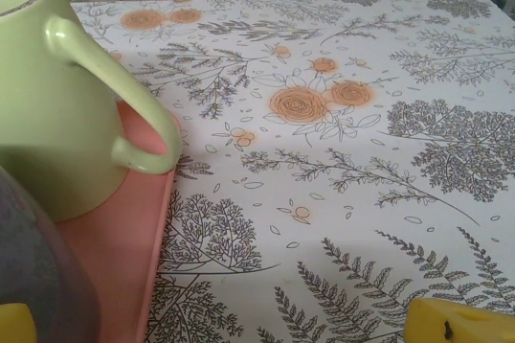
> Is a left pan the correct fix for the pink tray at (130, 263) being off-centre?
(A) no
(B) yes
(B)
> Which side should I shove the pink tray at (130, 263) from, left or right, so it slides out of the frame across the more distant side edge?
(A) right
(B) left
(B)
> If a tag for the gripper must sit beside it facing the green mug at (21, 101), should it go on the gripper's right or left side?
(A) right
(B) left
(B)
